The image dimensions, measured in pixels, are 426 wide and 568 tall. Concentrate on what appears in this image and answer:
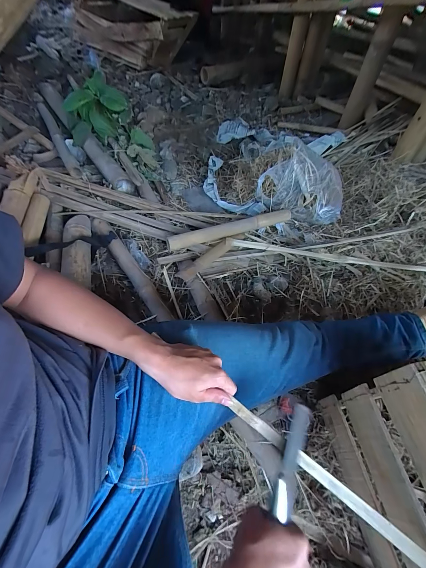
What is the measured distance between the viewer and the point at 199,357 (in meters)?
0.38

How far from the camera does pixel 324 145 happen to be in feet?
3.89

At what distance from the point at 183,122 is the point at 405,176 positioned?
1.18m

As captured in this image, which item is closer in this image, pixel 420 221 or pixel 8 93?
pixel 420 221

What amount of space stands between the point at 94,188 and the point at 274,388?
0.85 metres

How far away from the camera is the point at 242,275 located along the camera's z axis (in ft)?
2.70

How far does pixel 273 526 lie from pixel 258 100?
2.05 meters

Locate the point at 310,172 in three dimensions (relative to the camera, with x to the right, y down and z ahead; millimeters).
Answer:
(326, -372, 846)

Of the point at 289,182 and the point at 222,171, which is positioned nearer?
the point at 289,182

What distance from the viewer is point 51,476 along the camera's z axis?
8.98 inches

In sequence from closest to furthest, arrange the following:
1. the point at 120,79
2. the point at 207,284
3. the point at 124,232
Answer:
1. the point at 207,284
2. the point at 124,232
3. the point at 120,79

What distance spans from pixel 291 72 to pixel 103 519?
2153 millimetres

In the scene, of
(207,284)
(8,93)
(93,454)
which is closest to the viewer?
(93,454)

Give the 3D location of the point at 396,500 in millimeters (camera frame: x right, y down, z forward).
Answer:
(281, 331, 387)

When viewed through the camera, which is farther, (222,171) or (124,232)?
(222,171)

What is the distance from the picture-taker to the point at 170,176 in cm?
106.1

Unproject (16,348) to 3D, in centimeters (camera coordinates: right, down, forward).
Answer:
(-18.2, 6.0, 23.5)

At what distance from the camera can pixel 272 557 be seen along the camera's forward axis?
0.28 m

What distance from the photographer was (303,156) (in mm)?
837

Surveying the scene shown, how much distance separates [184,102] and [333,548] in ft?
6.42

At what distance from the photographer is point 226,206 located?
1008mm

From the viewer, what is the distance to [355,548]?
0.48m

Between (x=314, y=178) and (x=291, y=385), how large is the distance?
2.232ft
